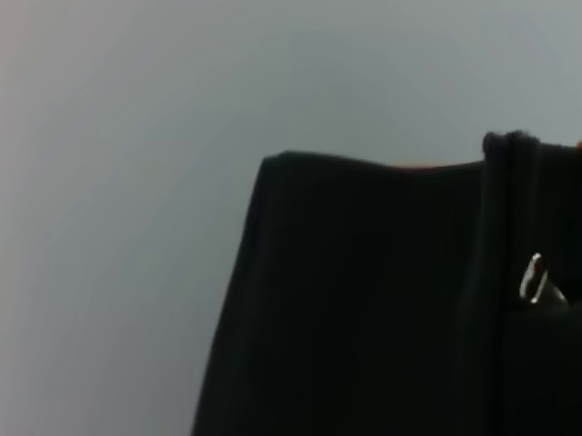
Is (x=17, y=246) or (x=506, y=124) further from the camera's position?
(x=506, y=124)

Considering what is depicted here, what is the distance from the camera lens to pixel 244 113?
420mm

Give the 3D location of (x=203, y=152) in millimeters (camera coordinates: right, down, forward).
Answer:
(-40, -30, 412)

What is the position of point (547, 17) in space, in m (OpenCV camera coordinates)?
(0.139, -0.109, 0.498)

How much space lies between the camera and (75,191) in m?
0.39

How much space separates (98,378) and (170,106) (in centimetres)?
12.5

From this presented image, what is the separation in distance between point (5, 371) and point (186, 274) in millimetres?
88

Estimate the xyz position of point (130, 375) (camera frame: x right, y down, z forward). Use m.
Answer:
(-0.072, 0.071, 0.406)

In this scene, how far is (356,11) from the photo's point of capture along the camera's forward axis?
0.44 m

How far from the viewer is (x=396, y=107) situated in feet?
1.50

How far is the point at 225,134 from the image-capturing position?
0.42 m

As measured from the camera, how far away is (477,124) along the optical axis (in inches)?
18.95

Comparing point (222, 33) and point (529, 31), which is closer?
point (222, 33)

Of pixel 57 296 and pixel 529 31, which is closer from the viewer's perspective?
pixel 57 296

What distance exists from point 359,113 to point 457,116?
6.0 cm

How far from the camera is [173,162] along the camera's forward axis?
1.331 feet

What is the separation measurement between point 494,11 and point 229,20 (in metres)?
0.15

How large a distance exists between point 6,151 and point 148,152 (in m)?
0.06

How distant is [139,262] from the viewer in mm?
403

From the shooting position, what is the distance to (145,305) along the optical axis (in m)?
0.41

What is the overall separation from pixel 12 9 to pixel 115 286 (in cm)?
12.3
